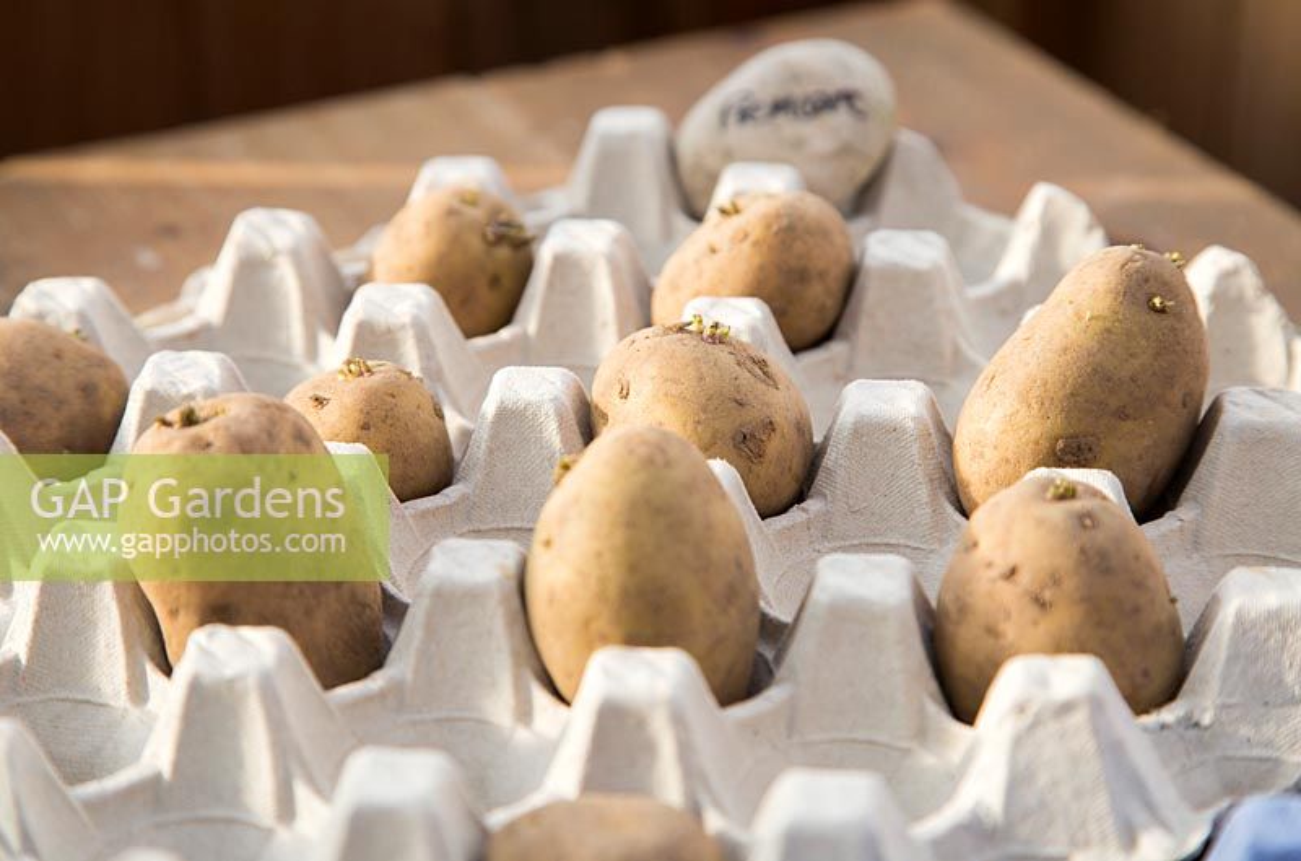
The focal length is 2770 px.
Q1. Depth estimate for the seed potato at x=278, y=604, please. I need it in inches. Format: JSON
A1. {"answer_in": 21.0}

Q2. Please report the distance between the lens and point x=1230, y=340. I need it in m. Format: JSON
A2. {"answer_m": 0.649}

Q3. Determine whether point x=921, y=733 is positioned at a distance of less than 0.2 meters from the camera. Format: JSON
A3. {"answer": false}

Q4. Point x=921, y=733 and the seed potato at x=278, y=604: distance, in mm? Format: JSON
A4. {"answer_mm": 126}

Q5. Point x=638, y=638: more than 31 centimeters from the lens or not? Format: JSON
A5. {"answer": true}

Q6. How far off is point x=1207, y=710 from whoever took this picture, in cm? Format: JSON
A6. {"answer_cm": 52.8}

